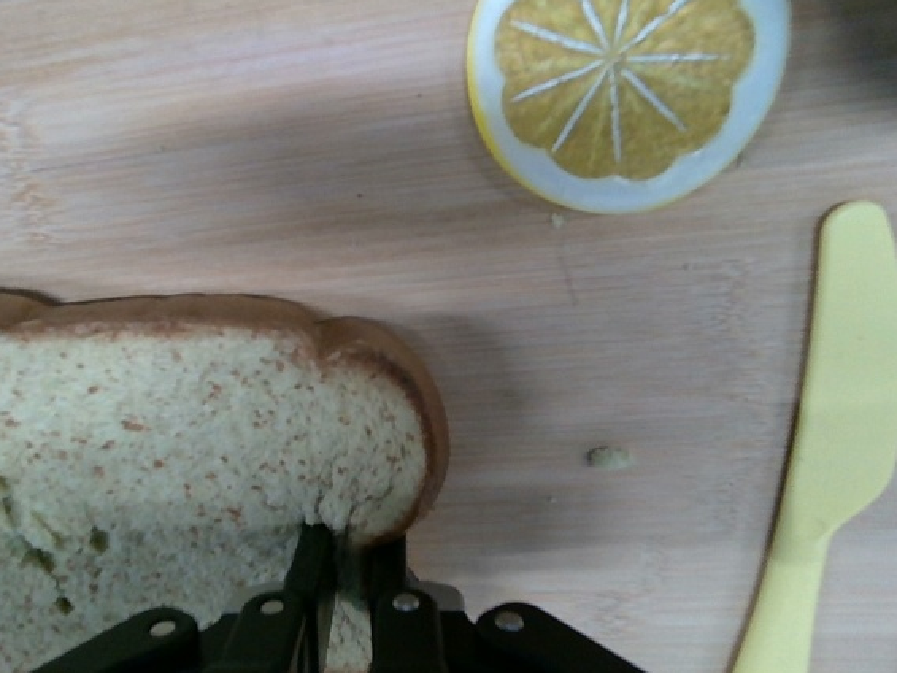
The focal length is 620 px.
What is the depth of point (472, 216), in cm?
13.4
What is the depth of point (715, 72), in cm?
11.5
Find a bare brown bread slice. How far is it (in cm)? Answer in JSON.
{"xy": [100, 461], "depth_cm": 15.0}
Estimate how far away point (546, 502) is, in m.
0.161
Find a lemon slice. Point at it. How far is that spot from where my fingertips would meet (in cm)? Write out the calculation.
Where the fingertips would meet: at (355, 553), depth ≈ 16.4 cm
Lemon slice: at (626, 64), depth ≈ 11.6 cm
Ahead = object depth - fingertip depth = 11.6 - 16.4 = -4.8 cm
Right of the fingertips ≈ 5.5 cm
Down from the fingertips ≈ -11.0 cm
Straight-line distance = √(ahead² + right² + down²) = √((-4.8)² + 5.5² + (-11.0)²) = 13.2 cm
